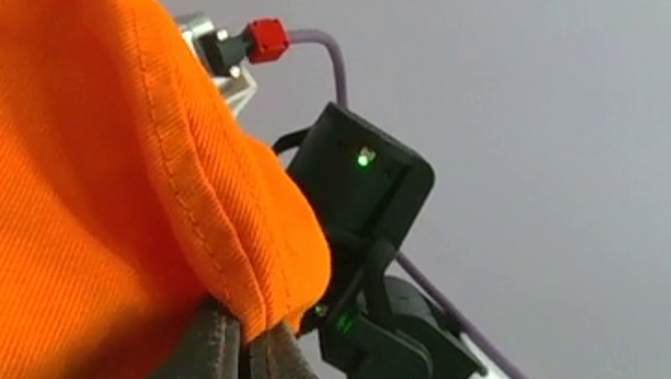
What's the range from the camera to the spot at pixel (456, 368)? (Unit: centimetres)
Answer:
43.7
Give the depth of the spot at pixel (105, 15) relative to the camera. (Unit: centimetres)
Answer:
14.0
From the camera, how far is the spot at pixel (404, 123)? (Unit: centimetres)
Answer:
75.0
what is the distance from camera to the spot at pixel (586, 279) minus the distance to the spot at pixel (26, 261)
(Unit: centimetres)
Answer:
66.8
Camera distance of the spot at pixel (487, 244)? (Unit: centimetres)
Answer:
78.6
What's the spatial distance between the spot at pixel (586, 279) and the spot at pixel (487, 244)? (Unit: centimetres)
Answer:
10.4
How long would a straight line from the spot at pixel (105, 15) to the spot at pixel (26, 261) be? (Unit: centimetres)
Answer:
4.5
